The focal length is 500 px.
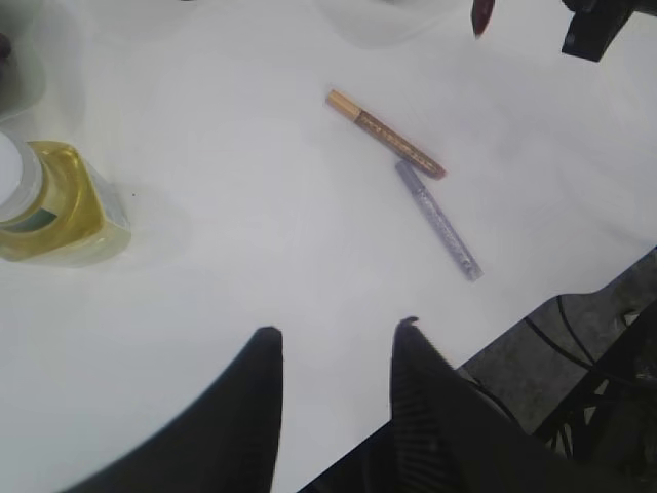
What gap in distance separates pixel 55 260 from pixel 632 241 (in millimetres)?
519

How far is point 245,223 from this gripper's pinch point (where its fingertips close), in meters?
0.320

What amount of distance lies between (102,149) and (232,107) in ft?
0.363

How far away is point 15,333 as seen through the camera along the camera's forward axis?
38.2 centimetres

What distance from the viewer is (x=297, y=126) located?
448mm

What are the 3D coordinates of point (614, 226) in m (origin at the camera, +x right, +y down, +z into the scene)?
(0.288, -0.004, 0.514)

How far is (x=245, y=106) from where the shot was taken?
43.9 centimetres

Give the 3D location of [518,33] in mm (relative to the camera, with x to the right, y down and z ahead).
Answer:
(190, -197, 511)

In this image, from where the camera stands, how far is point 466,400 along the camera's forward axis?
8.5 cm

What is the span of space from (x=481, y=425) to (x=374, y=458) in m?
0.412

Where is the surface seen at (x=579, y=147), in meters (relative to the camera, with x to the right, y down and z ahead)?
(0.253, -0.083, 0.514)

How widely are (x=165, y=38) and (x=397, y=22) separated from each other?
212 mm

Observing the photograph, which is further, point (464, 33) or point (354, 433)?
point (464, 33)

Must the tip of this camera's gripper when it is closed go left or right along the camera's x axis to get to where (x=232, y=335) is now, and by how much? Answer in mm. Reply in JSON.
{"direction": "left", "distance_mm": 82}

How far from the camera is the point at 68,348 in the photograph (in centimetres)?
38.9

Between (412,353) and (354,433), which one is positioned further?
(354,433)

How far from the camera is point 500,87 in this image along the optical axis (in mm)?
500

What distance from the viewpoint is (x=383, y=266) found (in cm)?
45.4

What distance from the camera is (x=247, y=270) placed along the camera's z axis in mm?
426

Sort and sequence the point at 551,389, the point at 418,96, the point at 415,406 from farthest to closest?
the point at 551,389 → the point at 418,96 → the point at 415,406

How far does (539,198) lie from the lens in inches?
19.61

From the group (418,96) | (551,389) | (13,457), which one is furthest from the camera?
(551,389)

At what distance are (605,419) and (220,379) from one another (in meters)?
0.523

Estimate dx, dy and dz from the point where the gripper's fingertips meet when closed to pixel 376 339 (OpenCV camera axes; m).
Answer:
(0.039, 0.065, 0.326)

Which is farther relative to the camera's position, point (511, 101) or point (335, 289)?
point (511, 101)

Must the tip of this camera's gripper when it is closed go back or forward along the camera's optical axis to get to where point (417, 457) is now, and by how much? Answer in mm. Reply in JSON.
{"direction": "back", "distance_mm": 27}

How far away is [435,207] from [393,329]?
0.116m
